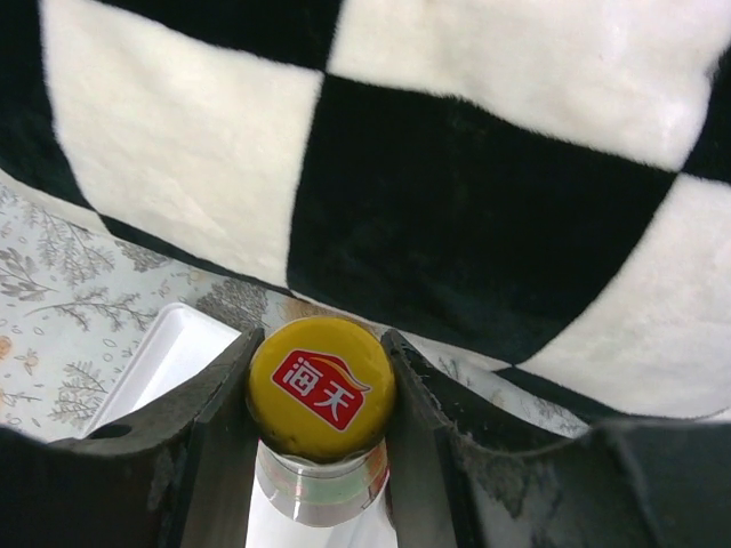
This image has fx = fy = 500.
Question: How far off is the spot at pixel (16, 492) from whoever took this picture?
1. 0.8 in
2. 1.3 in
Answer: 2

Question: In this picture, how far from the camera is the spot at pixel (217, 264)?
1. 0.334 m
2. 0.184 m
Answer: 1

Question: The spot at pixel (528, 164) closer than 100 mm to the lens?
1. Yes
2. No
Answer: 2

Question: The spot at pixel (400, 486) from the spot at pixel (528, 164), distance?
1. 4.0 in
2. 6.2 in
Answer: 2

